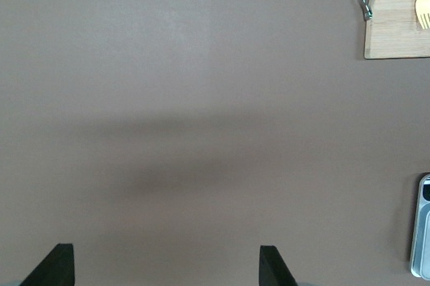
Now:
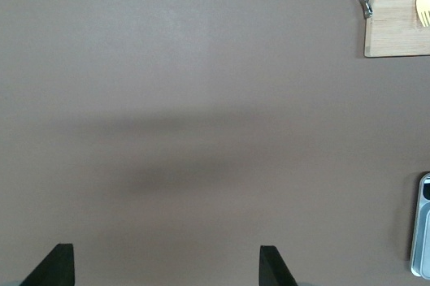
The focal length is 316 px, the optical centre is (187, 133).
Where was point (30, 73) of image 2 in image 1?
[33, 74]
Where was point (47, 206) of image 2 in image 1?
[49, 206]
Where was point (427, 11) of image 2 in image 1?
[426, 14]
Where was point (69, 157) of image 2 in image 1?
[71, 157]
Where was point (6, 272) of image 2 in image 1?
[8, 272]
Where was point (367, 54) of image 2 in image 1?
[366, 55]
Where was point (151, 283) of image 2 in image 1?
[152, 283]
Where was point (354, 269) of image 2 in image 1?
[354, 269]
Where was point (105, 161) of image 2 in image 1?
[107, 161]
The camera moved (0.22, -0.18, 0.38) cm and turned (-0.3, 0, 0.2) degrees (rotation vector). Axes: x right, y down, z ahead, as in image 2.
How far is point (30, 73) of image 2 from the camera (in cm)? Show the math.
Match in image 1: (33, 74)
Lens distortion: small
Without the rotation = (33, 74) rotated by (0.3, 0, -0.2) degrees = (33, 73)
Parallax in x = 33 - 30 = 3 px, too small to triangulate
Depth: about 47.8 cm
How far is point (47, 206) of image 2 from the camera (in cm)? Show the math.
Match in image 1: (49, 206)
Lens distortion: small
Without the rotation = (49, 206) rotated by (0.3, 0, -0.2) degrees = (49, 205)
Parallax in x = 49 - 47 = 2 px, too small to triangulate
Depth: about 52.8 cm
